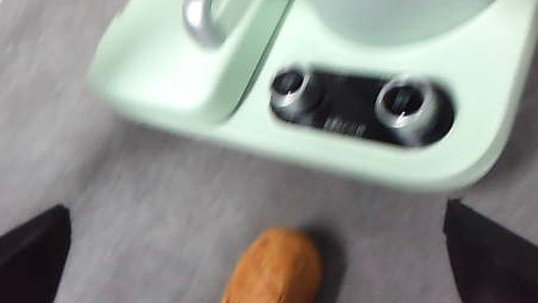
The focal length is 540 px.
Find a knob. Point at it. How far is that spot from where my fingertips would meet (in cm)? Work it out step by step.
Where the fingertips would meet: at (261, 221), depth ≈ 12.3 cm
Knob: at (297, 93), depth ≈ 36.4 cm
Forward = object depth - fingertip depth = 36.4 - 12.3 = 24.1 cm
Right of the fingertips ≈ 2.6 cm
Down from the fingertips ≈ -2.8 cm
Straight-line distance = √(forward² + right² + down²) = √(24.1² + 2.6² + (-2.8)²) = 24.4 cm
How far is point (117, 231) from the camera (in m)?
0.489
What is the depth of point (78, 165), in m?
0.568
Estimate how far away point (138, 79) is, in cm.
44.2
